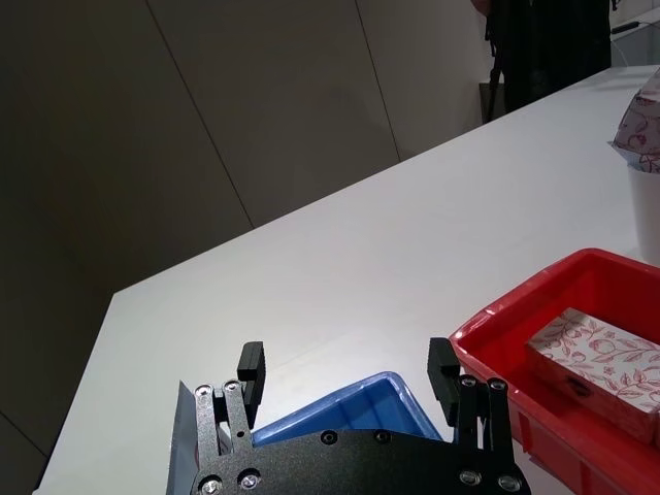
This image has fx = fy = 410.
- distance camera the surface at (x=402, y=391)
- That's 0.328 m.
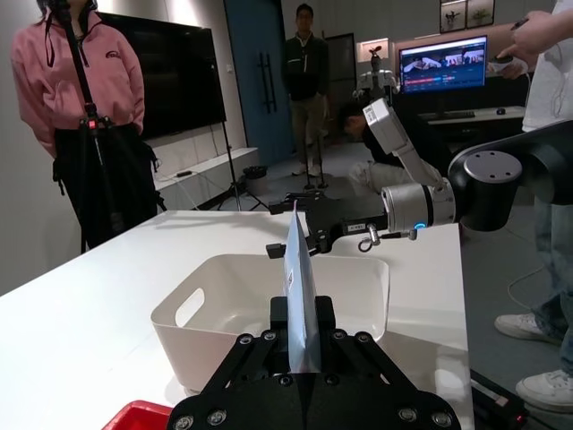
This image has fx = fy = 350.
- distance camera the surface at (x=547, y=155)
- That's 0.388 m.
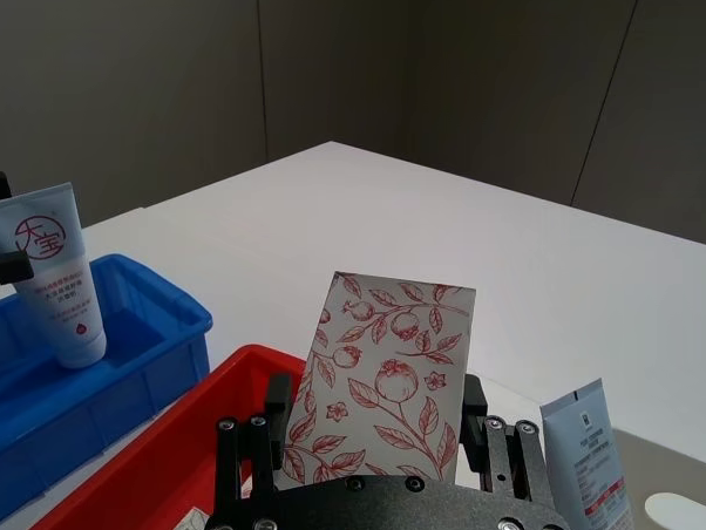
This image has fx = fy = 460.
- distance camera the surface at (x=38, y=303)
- That's 0.404 m.
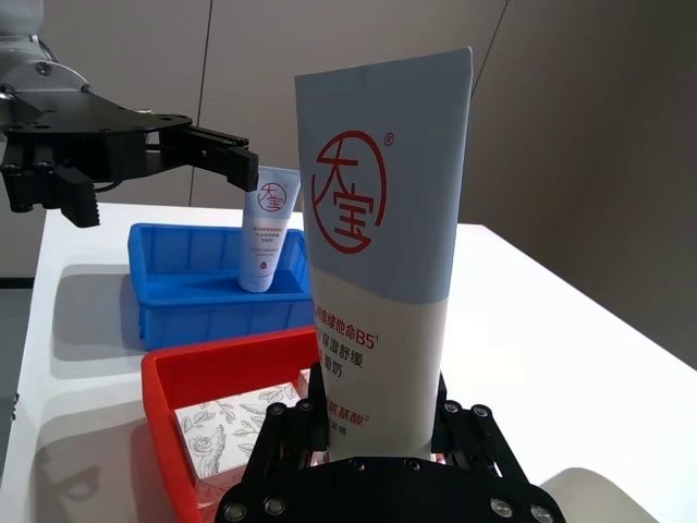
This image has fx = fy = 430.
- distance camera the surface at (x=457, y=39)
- That's 1.516 m.
